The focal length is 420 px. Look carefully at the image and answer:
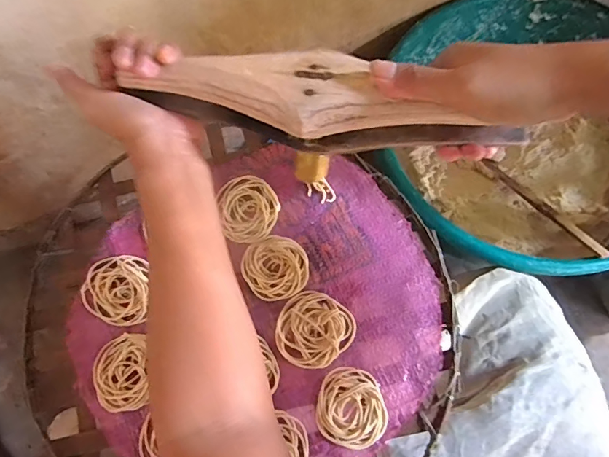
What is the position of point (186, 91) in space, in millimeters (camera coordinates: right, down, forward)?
(-90, -102, 324)

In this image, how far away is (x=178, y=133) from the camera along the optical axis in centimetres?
34.0

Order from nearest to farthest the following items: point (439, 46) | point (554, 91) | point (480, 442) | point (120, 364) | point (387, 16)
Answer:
1. point (554, 91)
2. point (120, 364)
3. point (480, 442)
4. point (387, 16)
5. point (439, 46)

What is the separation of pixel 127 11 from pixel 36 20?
87 millimetres

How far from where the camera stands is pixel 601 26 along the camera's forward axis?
679 mm

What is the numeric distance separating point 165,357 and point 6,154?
41.3 centimetres

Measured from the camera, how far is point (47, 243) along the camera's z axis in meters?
0.425

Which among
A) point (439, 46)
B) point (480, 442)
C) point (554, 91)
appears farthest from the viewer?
point (439, 46)

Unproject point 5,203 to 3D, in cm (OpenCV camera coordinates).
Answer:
(-43.6, -3.5, 58.8)

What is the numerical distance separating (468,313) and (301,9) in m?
0.424

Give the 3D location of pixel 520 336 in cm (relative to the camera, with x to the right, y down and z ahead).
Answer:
(24.1, 12.3, 48.5)

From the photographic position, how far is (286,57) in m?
0.322

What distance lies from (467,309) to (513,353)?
0.218 feet

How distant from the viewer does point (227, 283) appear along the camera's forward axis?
0.312m

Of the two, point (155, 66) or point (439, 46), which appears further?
point (439, 46)

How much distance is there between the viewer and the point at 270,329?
39.3 cm

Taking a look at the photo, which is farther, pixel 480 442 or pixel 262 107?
pixel 480 442

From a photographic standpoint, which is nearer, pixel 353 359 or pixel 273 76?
pixel 273 76

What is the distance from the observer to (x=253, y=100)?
0.312 meters

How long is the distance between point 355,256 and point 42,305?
31.6 centimetres

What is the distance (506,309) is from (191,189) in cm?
38.7

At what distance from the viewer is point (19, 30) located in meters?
0.409

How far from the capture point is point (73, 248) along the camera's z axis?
0.427 meters
